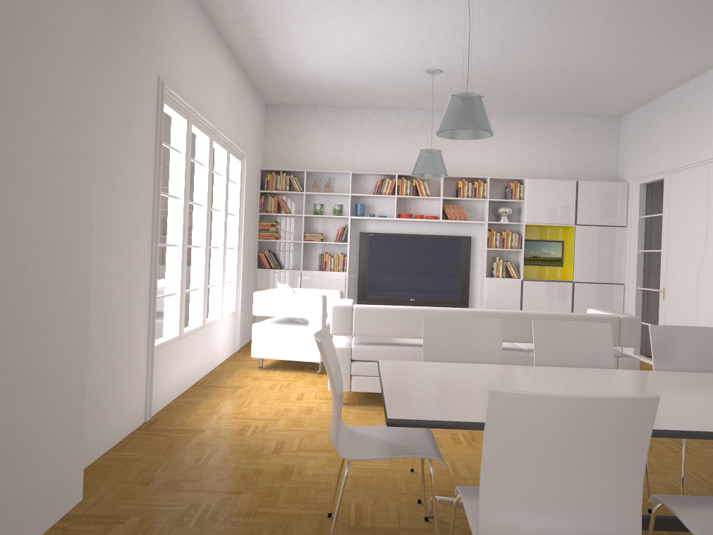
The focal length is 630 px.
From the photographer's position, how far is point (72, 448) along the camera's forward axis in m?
3.04

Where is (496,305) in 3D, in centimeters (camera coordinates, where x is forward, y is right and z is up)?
(909, 204, -56)

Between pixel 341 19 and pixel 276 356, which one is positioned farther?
pixel 276 356

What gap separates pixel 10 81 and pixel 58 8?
1.75 feet

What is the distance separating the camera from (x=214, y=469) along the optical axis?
3.67 meters

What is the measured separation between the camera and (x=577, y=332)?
12.4 feet

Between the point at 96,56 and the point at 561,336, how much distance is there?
9.86 feet

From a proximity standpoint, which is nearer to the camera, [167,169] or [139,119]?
[139,119]

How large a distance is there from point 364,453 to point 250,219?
6.28 m

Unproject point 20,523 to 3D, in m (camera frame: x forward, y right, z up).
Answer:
(2.59, -1.38, -1.05)

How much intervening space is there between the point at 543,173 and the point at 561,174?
0.28 metres

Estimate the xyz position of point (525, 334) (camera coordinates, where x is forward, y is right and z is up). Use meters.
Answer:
(5.27, 1.42, -0.57)

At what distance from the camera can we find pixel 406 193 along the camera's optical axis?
9.13m

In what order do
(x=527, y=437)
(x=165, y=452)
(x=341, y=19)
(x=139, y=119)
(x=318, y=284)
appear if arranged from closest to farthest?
1. (x=527, y=437)
2. (x=165, y=452)
3. (x=139, y=119)
4. (x=341, y=19)
5. (x=318, y=284)

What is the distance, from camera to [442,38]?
247 inches

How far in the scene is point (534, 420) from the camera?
175 cm

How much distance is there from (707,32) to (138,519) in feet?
20.4

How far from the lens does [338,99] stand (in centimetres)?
897

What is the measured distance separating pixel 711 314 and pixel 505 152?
150 inches

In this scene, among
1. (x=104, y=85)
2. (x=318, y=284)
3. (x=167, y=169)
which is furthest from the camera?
(x=318, y=284)

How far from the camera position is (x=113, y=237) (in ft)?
12.7

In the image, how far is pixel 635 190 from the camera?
8779 mm

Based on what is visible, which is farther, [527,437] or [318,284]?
[318,284]
